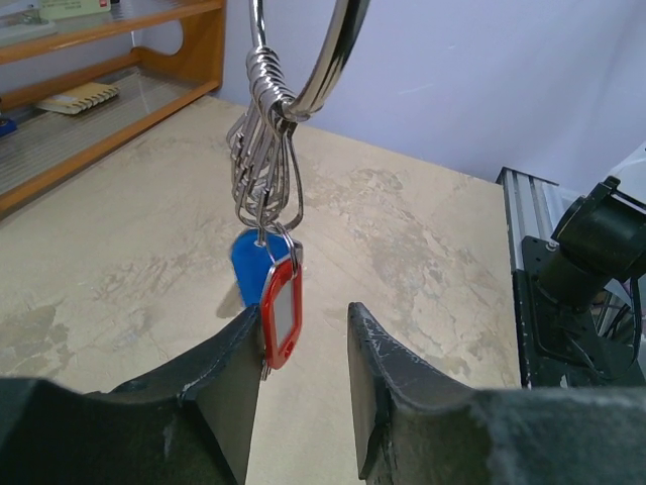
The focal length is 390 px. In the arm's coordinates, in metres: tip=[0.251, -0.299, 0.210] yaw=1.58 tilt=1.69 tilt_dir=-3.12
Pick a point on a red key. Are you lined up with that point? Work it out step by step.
Red key: at (282, 308)
Where the gripper would land if lowered vertically: (302, 332)
Offset right in the image ≈ -0.009 m
Offset up in the image ≈ -0.002 m
Image right, in the arm's axes = (cos(yaw), sin(yaw)) = (cos(1.58), sin(1.58)) = (-0.009, 1.000)
Image up, in the arm's axes = (-sin(yaw), cos(yaw)) = (-1.000, -0.009)
Move = offset right × image right + offset up × image up = -0.009 × (-0.009, 1.000) + (-0.002) × (-1.000, -0.009) = (0.002, -0.009) m
New position = tip + move = (0.251, -0.299) + (0.002, -0.009) = (0.253, -0.308) m
Length of the move = √(0.002² + (-0.009)²) = 0.009 m
Lined up (within 0.02 m)? 0.009 < 0.02, so yes
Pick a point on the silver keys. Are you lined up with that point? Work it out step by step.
Silver keys: at (264, 152)
Where the gripper would land if lowered vertically: (302, 332)
Offset right in the image ≈ -0.020 m
Offset up in the image ≈ 0.019 m
Image right, in the arm's axes = (cos(yaw), sin(yaw)) = (cos(1.58), sin(1.58)) = (-0.009, 1.000)
Image up, in the arm's axes = (-sin(yaw), cos(yaw)) = (-1.000, -0.009)
Move = offset right × image right + offset up × image up = -0.020 × (-0.009, 1.000) + 0.019 × (-1.000, -0.009) = (-0.019, -0.020) m
New position = tip + move = (0.251, -0.299) + (-0.019, -0.020) = (0.232, -0.319) m
Length of the move = √((-0.019)² + (-0.020)²) = 0.028 m
Lined up (within 0.02 m)? 0.028 ≥ 0.02, so no
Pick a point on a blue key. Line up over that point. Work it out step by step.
Blue key: at (246, 270)
Where the gripper would land if lowered vertically: (302, 332)
Offset right in the image ≈ -0.024 m
Offset up in the image ≈ 0.008 m
Image right, in the arm's axes = (cos(yaw), sin(yaw)) = (cos(1.58), sin(1.58)) = (-0.009, 1.000)
Image up, in the arm's axes = (-sin(yaw), cos(yaw)) = (-1.000, -0.009)
Move = offset right × image right + offset up × image up = -0.024 × (-0.009, 1.000) + 0.008 × (-1.000, -0.009) = (-0.008, -0.024) m
New position = tip + move = (0.251, -0.299) + (-0.008, -0.024) = (0.243, -0.323) m
Length of the move = √((-0.008)² + (-0.024)²) = 0.025 m
Already lined up (within 0.02 m)? 0.025 ≥ 0.02, so no
